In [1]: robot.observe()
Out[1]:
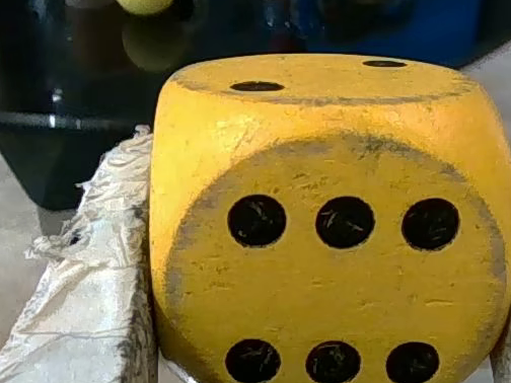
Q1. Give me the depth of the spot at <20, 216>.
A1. 43.2in

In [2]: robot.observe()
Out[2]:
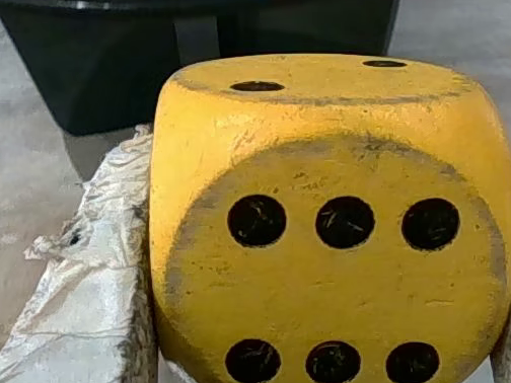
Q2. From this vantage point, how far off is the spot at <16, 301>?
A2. 37.6in

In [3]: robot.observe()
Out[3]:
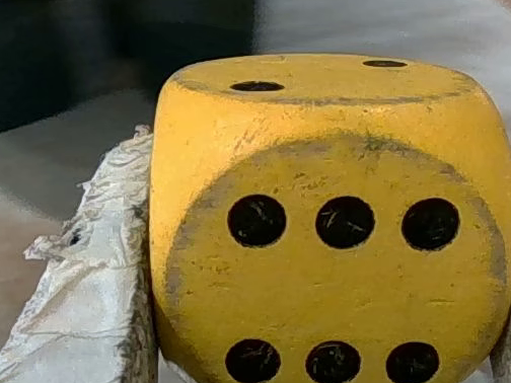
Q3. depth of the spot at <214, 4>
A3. 41.3in

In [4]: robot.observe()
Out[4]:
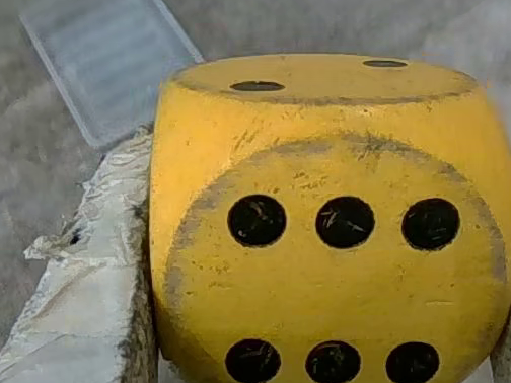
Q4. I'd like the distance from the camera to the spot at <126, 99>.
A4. 34.1in

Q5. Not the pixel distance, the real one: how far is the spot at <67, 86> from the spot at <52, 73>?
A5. 1.3in

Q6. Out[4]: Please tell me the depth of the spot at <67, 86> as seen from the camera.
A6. 34.7in

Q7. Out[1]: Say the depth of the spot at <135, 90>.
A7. 22.1in

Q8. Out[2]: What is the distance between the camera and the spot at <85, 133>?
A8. 49.0in

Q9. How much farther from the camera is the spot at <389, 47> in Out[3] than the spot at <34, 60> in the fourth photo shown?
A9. 20.6in

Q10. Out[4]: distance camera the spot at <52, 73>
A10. 35.2in

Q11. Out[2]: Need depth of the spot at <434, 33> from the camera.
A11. 58.0in

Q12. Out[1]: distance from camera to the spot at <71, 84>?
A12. 22.7in

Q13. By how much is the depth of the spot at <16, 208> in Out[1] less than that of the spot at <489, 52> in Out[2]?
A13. 11.4in

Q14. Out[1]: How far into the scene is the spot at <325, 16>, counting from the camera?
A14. 25.5in

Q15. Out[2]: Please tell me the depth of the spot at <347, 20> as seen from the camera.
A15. 37.9in

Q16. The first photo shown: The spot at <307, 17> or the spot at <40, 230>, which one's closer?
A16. the spot at <307, 17>

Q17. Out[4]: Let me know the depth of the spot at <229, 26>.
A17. 36.1in

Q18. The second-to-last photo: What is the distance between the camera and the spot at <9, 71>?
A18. 46.9in

